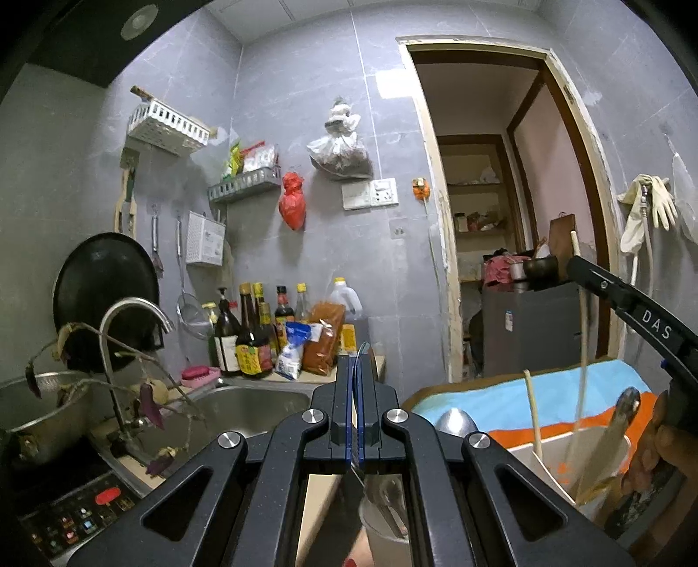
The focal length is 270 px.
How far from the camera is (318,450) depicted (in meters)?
0.071

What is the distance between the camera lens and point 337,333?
73.5 cm

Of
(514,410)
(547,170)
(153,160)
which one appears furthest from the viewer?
(547,170)

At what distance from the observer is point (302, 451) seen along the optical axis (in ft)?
0.222

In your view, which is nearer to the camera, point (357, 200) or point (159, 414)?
point (159, 414)

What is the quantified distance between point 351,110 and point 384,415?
999 millimetres

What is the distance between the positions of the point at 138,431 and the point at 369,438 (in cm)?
51.3

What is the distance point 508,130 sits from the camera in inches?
62.38

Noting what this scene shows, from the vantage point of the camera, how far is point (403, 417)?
8.0 centimetres

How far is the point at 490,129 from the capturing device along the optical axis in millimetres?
1722

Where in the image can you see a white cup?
(384, 530)

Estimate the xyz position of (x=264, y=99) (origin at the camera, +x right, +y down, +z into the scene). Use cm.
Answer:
(-36.4, -82.4, 86.6)

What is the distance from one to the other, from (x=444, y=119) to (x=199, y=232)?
2.101m

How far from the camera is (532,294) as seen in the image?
1.037 m

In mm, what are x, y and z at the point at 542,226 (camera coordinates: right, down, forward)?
(1359, -485, 1496)

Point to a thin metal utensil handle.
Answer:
[359, 353]

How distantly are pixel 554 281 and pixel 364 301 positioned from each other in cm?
109.2

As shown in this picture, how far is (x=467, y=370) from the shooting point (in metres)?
1.630

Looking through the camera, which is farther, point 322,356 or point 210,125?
point 210,125
